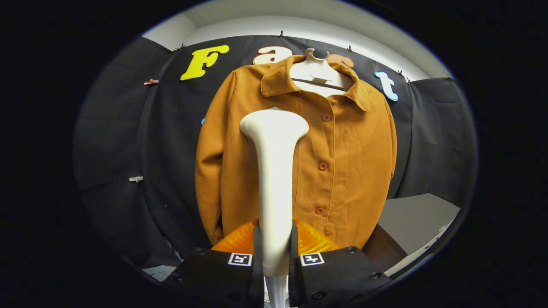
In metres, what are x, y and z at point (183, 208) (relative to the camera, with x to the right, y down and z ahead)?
(-0.540, 0.325, 0.629)

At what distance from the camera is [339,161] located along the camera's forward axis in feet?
0.77

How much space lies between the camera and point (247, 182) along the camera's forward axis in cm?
22.5

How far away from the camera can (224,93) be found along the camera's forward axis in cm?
23.2

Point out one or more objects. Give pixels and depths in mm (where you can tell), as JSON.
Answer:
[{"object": "grey table", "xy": [411, 222]}, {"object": "white steamer", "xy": [274, 171], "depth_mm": 128}, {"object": "brown jacket", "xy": [343, 162], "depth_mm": 236}, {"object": "white hanger", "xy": [315, 69]}]

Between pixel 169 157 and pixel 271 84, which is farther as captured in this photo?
pixel 169 157

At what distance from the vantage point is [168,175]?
601mm

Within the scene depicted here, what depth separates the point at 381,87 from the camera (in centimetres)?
59.2

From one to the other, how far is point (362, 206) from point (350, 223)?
0.05 m

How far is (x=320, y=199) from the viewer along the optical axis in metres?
0.24

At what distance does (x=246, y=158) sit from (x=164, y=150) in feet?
2.23

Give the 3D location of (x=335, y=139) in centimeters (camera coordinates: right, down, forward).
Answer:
(10.5, -4.2, 23.5)

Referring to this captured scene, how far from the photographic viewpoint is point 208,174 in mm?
222

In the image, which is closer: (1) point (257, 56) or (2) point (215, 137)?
(2) point (215, 137)

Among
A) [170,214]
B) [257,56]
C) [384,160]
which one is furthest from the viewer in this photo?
[170,214]

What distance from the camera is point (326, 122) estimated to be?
227 millimetres

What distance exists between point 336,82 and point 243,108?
0.21 metres

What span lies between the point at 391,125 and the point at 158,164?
3.412 feet
